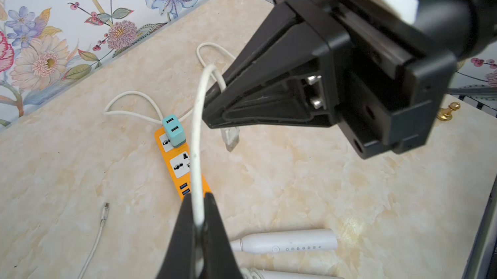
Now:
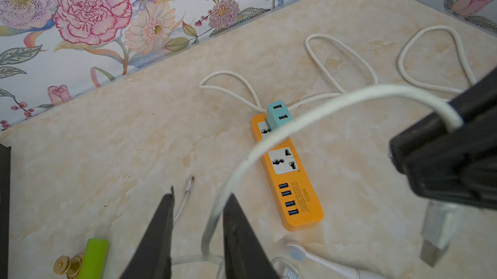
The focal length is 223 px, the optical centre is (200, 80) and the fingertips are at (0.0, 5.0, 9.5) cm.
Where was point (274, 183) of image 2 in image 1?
[176, 186]
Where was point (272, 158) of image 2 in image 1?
[173, 165]
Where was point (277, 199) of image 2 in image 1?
[180, 198]
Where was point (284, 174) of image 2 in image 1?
[183, 175]
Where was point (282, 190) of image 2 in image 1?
[183, 190]
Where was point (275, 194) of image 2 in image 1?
[179, 194]
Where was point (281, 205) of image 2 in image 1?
[183, 202]
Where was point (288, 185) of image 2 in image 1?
[187, 184]
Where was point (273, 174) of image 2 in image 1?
[175, 178]
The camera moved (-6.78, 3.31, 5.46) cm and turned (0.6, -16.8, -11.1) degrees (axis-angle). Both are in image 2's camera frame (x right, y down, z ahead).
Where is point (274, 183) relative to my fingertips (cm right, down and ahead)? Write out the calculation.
Same point in image 1: (176, 186)
Lens distortion: small
Without the rotation = (176, 186) rotated by (-0.6, 16.8, 11.1) degrees = (221, 188)
Shift in x = 221 − 274 = -53 px
Pixels from centre = 221 − 200 = 21 px
Depth = (focal length × move right − pixels from centre × move ahead) ÷ shift = (223 × (-6.78) − 21 × 5.46) ÷ (-53) = (-1511.94 − 114.66) ÷ (-53) = -1626.6 ÷ (-53) = 30.7 cm
Right of the camera ≈ 10.2 cm
Down from the camera ≈ 13.3 cm
Offset = (right, down, depth) − fingertips = (10.2, 13.3, 30.7) − (0.0, 5.0, 9.5) = (10.2, 8.3, 21.2) cm
If I closed now, would that point be between the fingertips? no
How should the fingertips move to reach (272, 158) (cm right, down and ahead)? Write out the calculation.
Same point in image 1: (173, 165)
Lens distortion: small
Without the rotation = (173, 165) rotated by (-0.6, 16.8, 11.1) degrees = (222, 167)
Shift in x = 222 − 272 = -50 px
Pixels from centre = 222 − 200 = 22 px
Depth = (focal length × move right − pixels from centre × move ahead) ÷ shift = (223 × (-6.78) − 22 × 5.46) ÷ (-50) = (-1511.94 − 120.12) ÷ (-50) = -1632.06 ÷ (-50) = 32.6 cm
Right of the camera ≈ 10.6 cm
Down from the camera ≈ 10.7 cm
Offset = (right, down, depth) − fingertips = (10.6, 10.7, 32.6) − (0.0, 5.0, 9.5) = (10.6, 5.7, 23.1) cm
If I closed now, would that point be between the fingertips? no
